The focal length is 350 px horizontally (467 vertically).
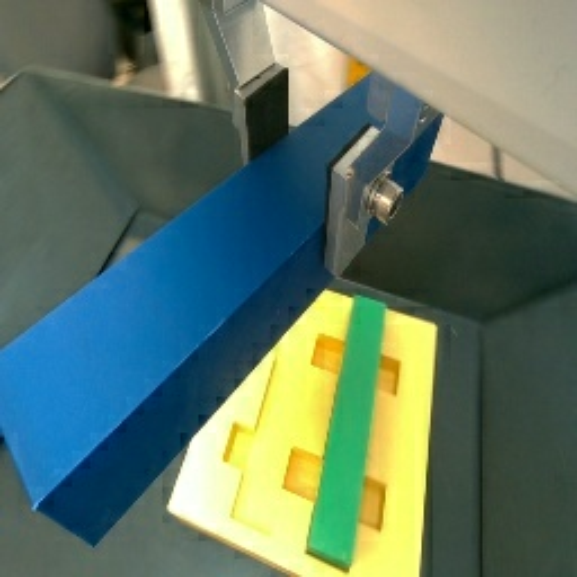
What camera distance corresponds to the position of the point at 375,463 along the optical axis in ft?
1.13

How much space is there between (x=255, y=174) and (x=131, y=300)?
0.07 m

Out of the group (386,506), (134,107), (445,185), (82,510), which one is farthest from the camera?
(134,107)

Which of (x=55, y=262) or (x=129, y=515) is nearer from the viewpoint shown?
(x=129, y=515)

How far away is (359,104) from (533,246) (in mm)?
328

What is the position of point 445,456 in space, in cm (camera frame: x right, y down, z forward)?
(18.5, 14.4, 39.7)

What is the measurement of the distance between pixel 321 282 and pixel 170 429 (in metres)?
0.08

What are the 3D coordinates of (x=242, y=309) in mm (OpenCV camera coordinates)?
(-13, 5, 115)

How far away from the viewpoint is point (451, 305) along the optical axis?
0.47 m

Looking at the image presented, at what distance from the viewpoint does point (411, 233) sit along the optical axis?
0.44m

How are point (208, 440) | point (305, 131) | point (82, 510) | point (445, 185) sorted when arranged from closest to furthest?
point (82, 510) → point (305, 131) → point (208, 440) → point (445, 185)

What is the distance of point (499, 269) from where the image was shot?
42.1cm

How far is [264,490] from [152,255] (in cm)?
26.8

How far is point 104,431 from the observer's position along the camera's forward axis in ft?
0.30

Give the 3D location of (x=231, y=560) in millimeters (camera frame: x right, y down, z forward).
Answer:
(-52, 209, 357)

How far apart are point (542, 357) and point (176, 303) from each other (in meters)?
0.43

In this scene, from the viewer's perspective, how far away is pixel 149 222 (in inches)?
22.21

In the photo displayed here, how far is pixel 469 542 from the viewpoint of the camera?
360 mm

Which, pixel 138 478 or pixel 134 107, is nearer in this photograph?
pixel 138 478

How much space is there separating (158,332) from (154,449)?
28 mm

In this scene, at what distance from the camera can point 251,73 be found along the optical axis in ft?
0.47

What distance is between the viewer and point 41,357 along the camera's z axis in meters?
0.10

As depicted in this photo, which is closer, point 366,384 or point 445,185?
point 366,384
